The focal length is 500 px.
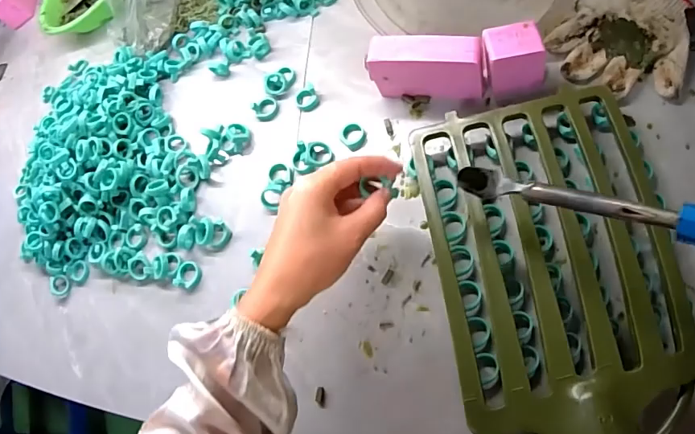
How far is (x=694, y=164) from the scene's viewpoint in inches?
15.95

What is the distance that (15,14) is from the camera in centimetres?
75.8

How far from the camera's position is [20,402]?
1421 mm

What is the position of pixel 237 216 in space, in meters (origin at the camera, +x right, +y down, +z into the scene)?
(-0.118, 0.000, 0.522)

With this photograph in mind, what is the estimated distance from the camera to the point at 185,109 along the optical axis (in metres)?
0.59

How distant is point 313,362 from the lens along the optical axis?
45.2 centimetres

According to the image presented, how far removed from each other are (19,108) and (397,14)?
0.67 metres

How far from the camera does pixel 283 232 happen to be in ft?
1.14

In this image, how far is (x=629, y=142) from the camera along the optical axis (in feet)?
1.28

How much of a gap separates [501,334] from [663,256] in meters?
0.15

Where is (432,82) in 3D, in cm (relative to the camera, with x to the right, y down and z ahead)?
(8.6, -13.7, 48.8)

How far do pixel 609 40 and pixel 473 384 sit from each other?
1.248 feet

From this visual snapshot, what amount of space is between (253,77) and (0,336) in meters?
0.52

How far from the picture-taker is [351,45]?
538 millimetres

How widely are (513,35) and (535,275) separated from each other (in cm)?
21.8

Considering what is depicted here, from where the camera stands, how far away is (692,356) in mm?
316

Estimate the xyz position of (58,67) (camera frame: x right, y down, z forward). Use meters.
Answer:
(-0.488, -0.247, 0.703)
